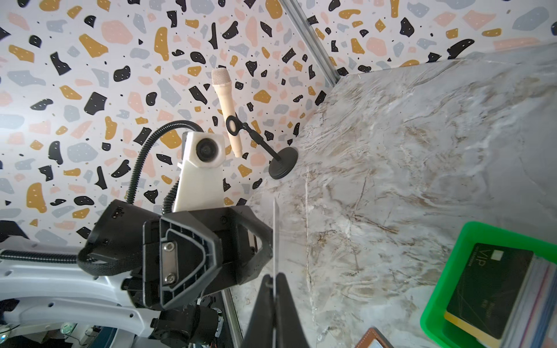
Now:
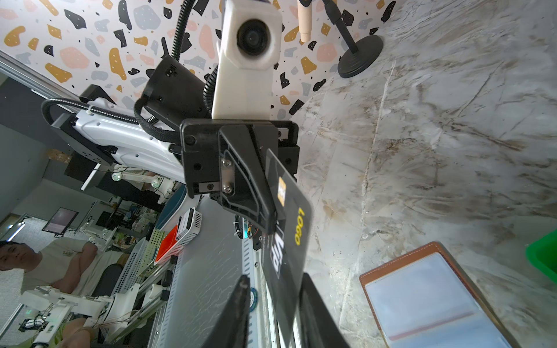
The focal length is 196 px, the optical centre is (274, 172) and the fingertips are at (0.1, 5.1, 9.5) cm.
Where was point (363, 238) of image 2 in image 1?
[319, 340]
